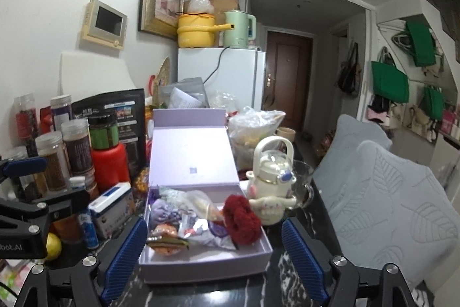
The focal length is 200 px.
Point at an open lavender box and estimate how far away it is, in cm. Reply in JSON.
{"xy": [206, 264], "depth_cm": 29.1}
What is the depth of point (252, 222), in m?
0.35
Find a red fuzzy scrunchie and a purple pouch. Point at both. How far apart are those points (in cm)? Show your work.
Red fuzzy scrunchie: pixel (242, 218), depth ≈ 35.4 cm
Purple pouch: pixel (162, 211), depth ≈ 37.8 cm
Difference across the image ≈ 15.3 cm
Depth difference = 37.8 − 35.4 = 2.4 cm
Distance = √(difference across the image² + depth difference²) = √(15.3² + 2.4²) = 15.5 cm
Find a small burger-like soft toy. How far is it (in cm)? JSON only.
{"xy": [166, 241], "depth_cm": 33.4}
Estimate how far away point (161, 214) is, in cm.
37.6
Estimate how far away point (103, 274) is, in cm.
6.7
